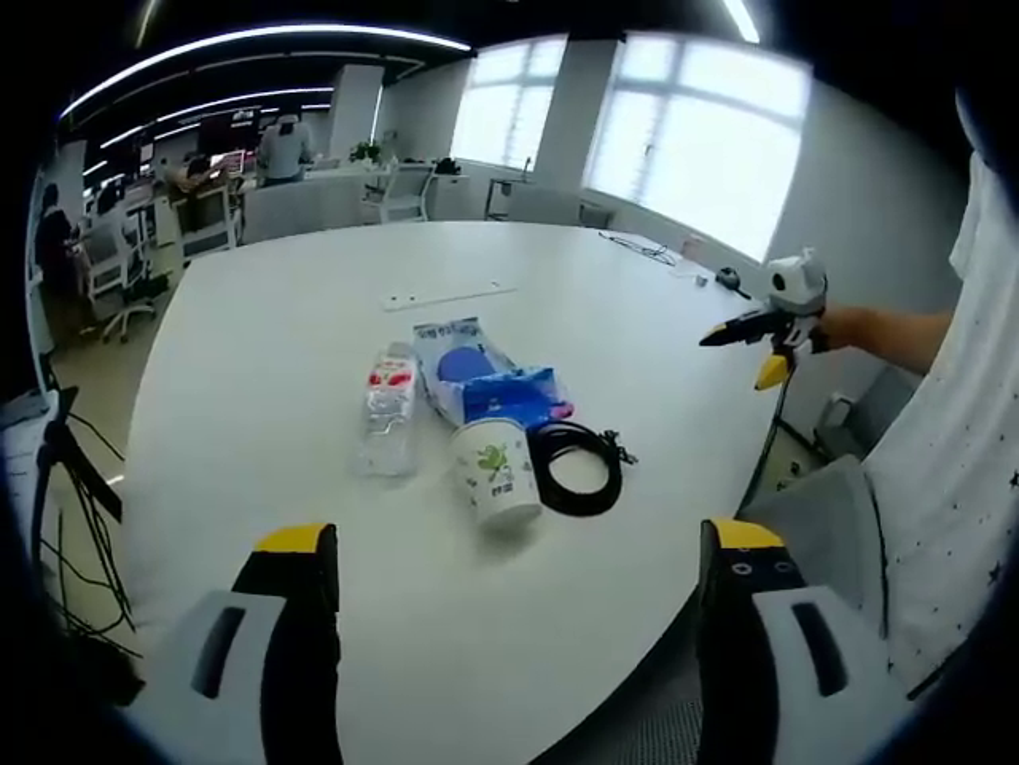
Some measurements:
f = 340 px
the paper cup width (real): 6 cm
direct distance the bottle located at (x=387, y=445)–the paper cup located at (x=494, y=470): 10 cm
